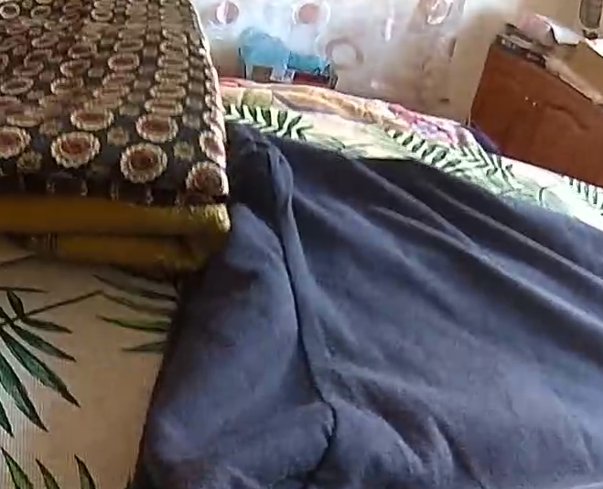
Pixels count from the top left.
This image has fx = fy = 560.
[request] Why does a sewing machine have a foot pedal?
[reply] It lets you control the sewing speed with your foot while both hands guide the fabric.
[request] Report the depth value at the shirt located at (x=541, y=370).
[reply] 0.215 meters
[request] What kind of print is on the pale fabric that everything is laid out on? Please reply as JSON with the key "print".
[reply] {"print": "green leaves"}
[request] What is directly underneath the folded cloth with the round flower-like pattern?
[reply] a folded mustard-yellow cloth
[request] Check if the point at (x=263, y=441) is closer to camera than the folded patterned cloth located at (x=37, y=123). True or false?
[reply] True
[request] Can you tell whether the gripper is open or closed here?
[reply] No, the gripper can't be seen in this photo.
